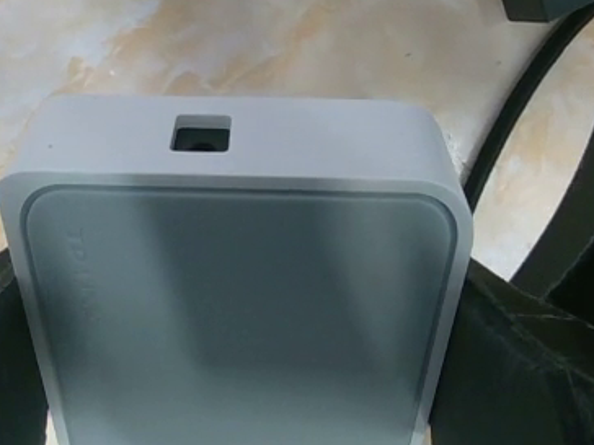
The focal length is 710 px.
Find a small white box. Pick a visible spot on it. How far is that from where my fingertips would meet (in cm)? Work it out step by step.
Where the fingertips would meet: pixel (235, 249), depth ≈ 14.9 cm
Small white box: pixel (240, 230), depth ≈ 10.2 cm
Ahead = object depth - fingertip depth = 10.2 - 14.9 = -4.7 cm
Right of the fingertips ≈ 0.1 cm
Down from the fingertips ≈ -0.9 cm
Straight-line distance = √(ahead² + right² + down²) = √((-4.7)² + 0.1² + (-0.9)²) = 4.8 cm
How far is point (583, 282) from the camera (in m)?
0.134
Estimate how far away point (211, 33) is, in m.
0.241
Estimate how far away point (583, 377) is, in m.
0.075
